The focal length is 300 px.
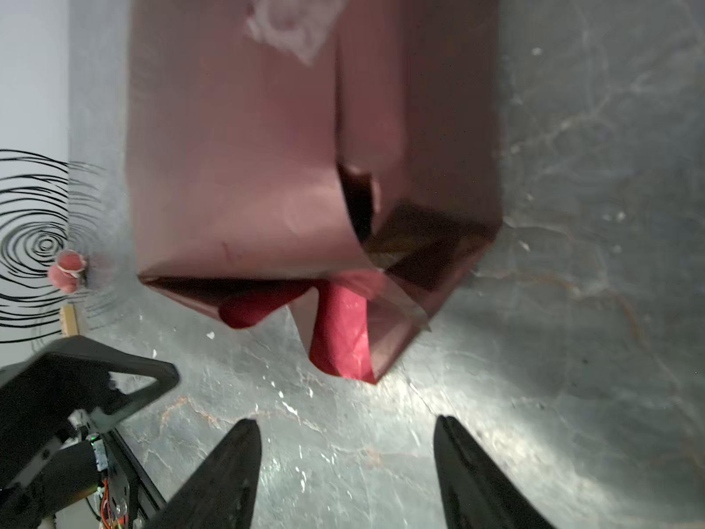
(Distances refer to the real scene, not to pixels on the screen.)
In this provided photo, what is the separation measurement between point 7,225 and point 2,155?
10.8 centimetres

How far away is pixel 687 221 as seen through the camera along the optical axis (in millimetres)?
89

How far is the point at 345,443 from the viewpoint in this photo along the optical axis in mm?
165

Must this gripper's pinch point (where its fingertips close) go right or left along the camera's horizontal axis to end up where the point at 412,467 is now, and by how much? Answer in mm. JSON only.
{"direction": "right", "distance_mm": 30}

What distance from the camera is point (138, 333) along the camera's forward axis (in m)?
0.331

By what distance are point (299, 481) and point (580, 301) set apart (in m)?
0.182

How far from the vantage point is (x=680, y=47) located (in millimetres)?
89

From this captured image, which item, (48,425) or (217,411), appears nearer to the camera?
(48,425)

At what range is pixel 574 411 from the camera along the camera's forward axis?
10.6 centimetres

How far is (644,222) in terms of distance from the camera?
0.310 ft

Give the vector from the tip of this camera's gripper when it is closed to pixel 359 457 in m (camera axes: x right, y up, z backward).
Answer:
(0.005, -0.046, -0.064)

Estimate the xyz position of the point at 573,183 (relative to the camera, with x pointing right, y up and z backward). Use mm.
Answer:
(77, 27, -104)

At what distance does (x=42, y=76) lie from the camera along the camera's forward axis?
0.491 meters

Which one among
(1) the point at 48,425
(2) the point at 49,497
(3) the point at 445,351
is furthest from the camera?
(2) the point at 49,497

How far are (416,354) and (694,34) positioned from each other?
13.4 cm

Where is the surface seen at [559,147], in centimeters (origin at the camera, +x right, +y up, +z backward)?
(7.4, 3.9, -10.6)

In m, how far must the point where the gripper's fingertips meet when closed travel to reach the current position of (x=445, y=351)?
0.057

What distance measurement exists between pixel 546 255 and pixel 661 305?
0.108ft

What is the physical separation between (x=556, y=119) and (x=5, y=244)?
0.777m

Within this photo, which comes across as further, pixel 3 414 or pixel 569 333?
pixel 3 414

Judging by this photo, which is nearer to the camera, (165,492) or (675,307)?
(675,307)

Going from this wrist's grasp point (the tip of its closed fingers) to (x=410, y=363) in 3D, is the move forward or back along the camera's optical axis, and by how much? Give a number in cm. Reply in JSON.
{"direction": "forward", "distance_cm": 4.5}

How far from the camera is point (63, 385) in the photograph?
19.2cm

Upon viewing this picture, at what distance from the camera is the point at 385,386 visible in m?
0.149

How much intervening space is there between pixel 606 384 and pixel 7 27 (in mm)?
826

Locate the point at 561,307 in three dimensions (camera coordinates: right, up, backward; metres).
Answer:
(0.075, -0.014, -0.107)

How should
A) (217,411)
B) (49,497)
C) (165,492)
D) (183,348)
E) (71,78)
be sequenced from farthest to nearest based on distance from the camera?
1. (71,78)
2. (49,497)
3. (165,492)
4. (183,348)
5. (217,411)
